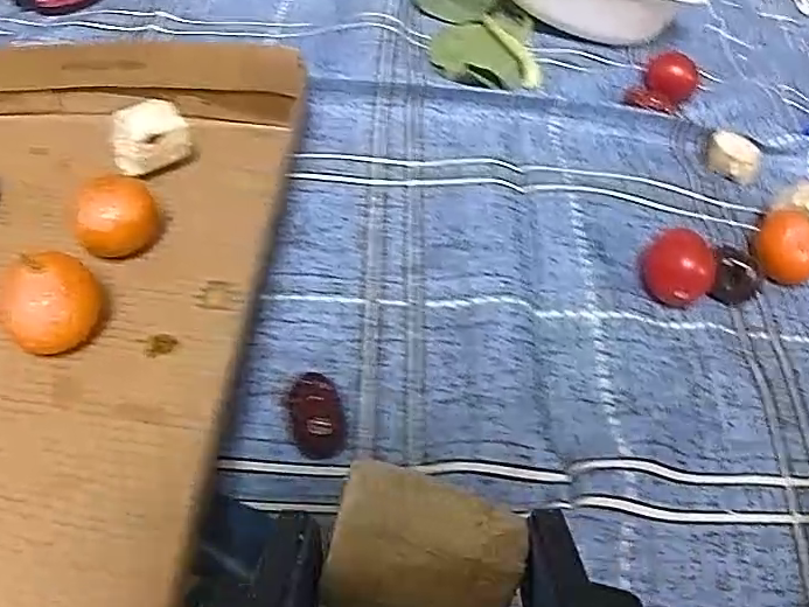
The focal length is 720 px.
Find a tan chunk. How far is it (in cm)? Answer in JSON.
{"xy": [425, 572], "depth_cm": 10.6}
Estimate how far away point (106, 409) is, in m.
0.215
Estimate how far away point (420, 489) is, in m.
0.112
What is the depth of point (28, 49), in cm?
28.8
